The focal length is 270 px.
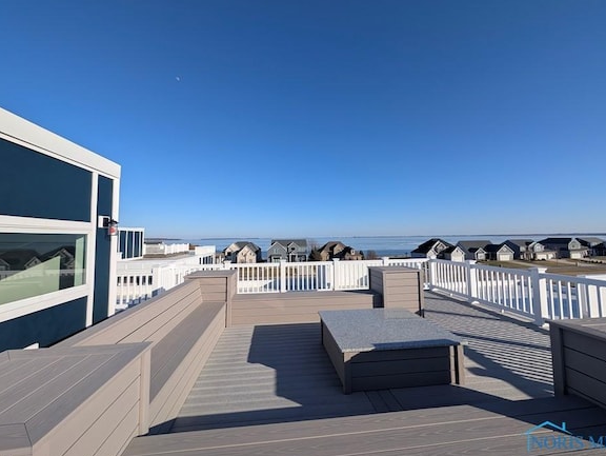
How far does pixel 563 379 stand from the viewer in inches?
66.7

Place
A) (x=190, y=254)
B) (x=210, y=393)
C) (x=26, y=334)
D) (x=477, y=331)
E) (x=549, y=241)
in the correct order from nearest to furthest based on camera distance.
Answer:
(x=210, y=393)
(x=26, y=334)
(x=477, y=331)
(x=190, y=254)
(x=549, y=241)

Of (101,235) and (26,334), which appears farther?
(101,235)

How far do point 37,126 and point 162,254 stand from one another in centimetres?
1132

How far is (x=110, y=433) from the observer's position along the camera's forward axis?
1.13 m

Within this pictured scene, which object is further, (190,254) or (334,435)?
(190,254)

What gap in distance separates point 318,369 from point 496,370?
1727 mm

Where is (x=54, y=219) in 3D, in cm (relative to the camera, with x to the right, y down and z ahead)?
(-292, -11, 310)

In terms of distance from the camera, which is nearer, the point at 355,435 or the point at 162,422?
the point at 355,435

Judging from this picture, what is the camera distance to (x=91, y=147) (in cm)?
388

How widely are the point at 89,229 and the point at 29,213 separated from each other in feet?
3.34

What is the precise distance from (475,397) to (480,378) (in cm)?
39

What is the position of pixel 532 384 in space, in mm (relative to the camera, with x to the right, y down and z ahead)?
(1972, 1338, 2343)

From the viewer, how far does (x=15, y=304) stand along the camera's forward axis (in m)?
2.68

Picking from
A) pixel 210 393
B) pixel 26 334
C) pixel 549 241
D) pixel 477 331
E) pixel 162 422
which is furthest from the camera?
pixel 549 241

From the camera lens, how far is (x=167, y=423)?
1.78 metres

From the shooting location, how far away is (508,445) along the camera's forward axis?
4.03 feet

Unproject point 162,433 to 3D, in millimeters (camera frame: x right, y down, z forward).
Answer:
(-851, 1236, 1654)

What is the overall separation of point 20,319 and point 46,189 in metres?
1.40

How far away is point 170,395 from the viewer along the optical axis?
6.30 feet

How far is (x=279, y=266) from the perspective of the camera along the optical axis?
5650 mm

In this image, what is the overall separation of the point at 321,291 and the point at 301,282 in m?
0.81

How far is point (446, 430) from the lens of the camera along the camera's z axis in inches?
52.7
